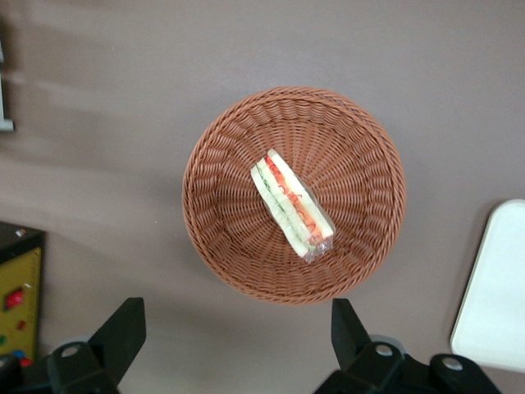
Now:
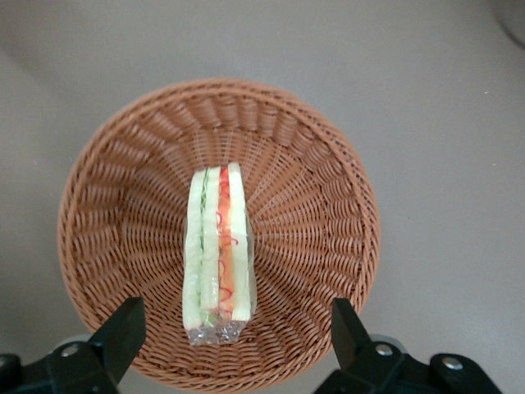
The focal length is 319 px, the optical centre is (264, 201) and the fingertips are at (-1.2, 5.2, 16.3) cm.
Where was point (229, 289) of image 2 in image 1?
[312, 223]
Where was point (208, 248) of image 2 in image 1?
[287, 208]
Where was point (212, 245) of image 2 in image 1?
[287, 205]
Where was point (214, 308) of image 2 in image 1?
[310, 237]
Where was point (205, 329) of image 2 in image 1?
[312, 251]
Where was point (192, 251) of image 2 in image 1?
[279, 215]
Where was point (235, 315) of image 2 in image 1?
[324, 235]
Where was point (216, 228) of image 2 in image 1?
[284, 195]
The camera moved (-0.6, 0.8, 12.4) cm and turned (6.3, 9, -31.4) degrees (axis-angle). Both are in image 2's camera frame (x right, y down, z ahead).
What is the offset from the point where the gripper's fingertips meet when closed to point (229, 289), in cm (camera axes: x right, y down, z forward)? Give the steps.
Same point in image 1: (312, 223)
Lens distortion: small
With the camera's turn undone = (312, 223) rotated by (-6.3, -9, 31.4) degrees = (236, 265)
Disparity in y = 265 − 289 = -24 px
Pixels from centre = 265 − 201 = 64 px
Depth = (focal length × move down − pixels from centre × move ahead) ÷ disparity = (319 × 0.8 − 64 × 12.4) ÷ (-24) = (255.2 − 793.6) ÷ (-24) = -538.4 ÷ (-24) = 22.4 cm
Right of the camera = (x − centre x) × depth ÷ focal length = (229 − 264) × 22.4 ÷ 319 = -2.5 cm
Down from the camera = (y − centre y) × depth ÷ focal length = (289 − 201) × 22.4 ÷ 319 = 6.2 cm
Offset = (right, down, depth) − fingertips = (-2.5, 6.2, 22.4) − (-1.2, 5.2, 16.3) = (-1.3, 1.0, 6.1) cm
Would closing now pinch that exact spot? no
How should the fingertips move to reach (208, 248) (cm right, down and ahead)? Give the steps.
Same point in image 1: (287, 208)
Lens distortion: small, but the shift is too small to rely on once the turn is undone
Estimated depth ≈ 24.3 cm
Right of the camera = (x − centre x) × depth ÷ focal length = (208 − 264) × 24.3 ÷ 319 = -4.3 cm
Down from the camera = (y − centre y) × depth ÷ focal length = (248 − 201) × 24.3 ÷ 319 = 3.6 cm
Offset = (right, down, depth) − fingertips = (-4.3, 3.6, 24.3) − (-1.2, 5.2, 16.3) = (-3.1, -1.6, 8.0) cm
Would closing now pinch that exact spot? no
